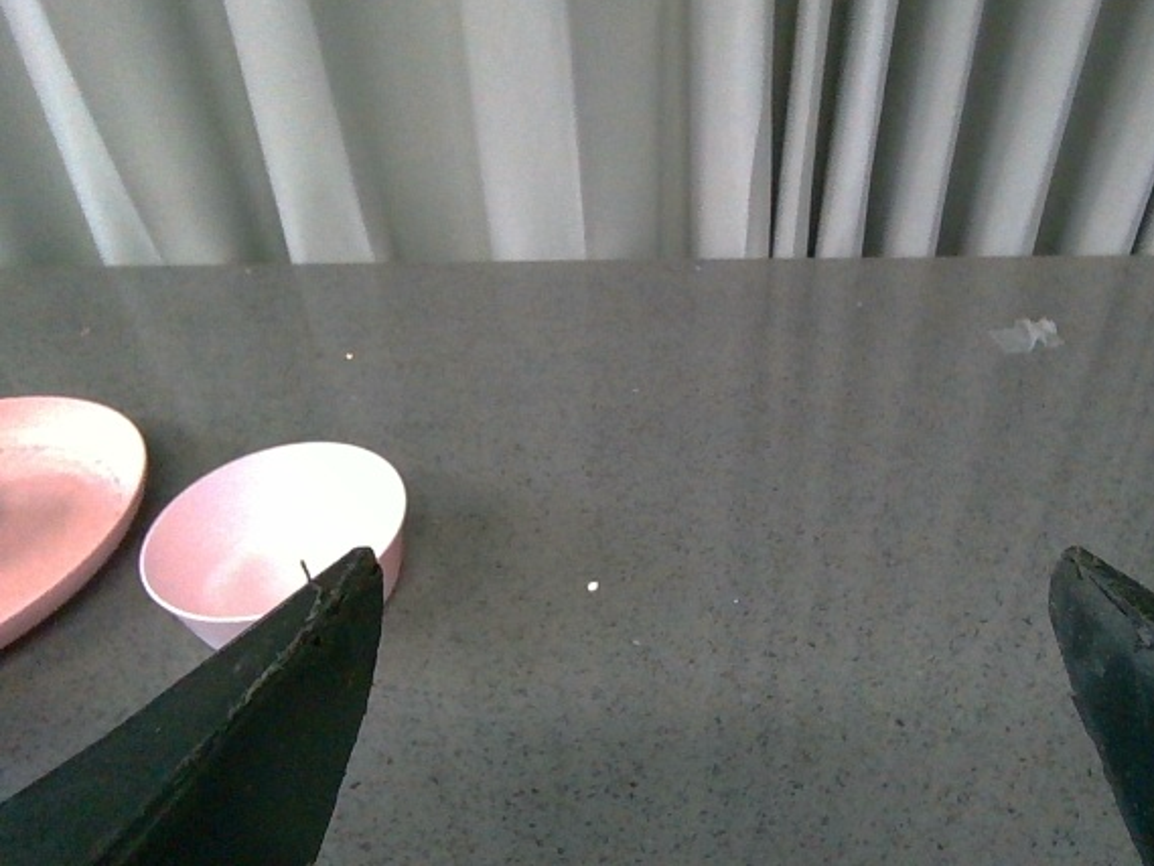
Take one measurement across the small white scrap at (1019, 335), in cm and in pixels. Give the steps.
Actual span ~ 5.3 cm
Edge pixels: (990, 335), (1057, 335)
Apparent span = 1057 - 990 = 67 px
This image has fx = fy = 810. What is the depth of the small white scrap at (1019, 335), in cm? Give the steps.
Distance = focal length * actual span / apparent span = 810 * 5.3 / 67 = 64.1 cm
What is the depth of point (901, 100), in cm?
65.5
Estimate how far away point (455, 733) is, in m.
0.340
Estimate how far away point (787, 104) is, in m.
0.649
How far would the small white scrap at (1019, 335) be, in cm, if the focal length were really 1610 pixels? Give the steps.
Distance = focal length * actual span / apparent span = 1610 * 5.3 / 67 = 127.4 cm
